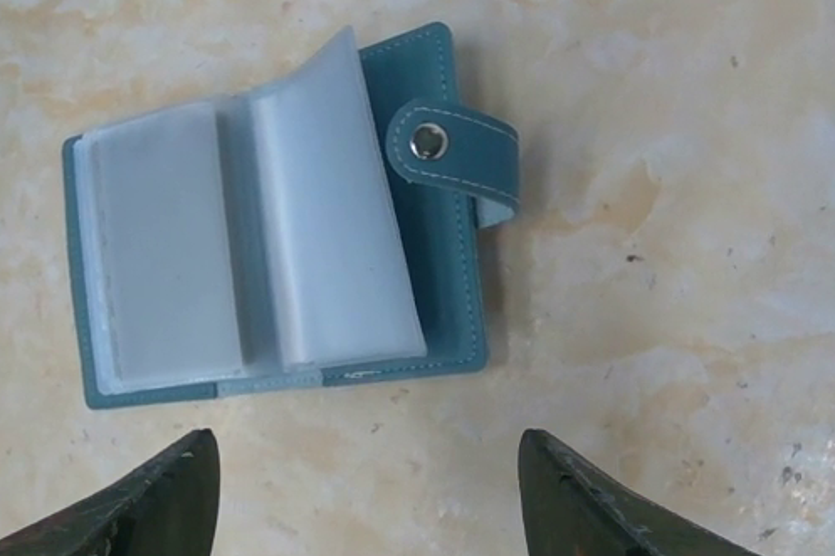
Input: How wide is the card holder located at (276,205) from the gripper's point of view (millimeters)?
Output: Close to 100mm.
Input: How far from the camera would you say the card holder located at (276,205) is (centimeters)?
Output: Around 24cm.
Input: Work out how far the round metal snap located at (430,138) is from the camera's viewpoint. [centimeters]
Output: That's 19cm.
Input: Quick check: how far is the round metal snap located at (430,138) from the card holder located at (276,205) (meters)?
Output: Looks like 0.07m.
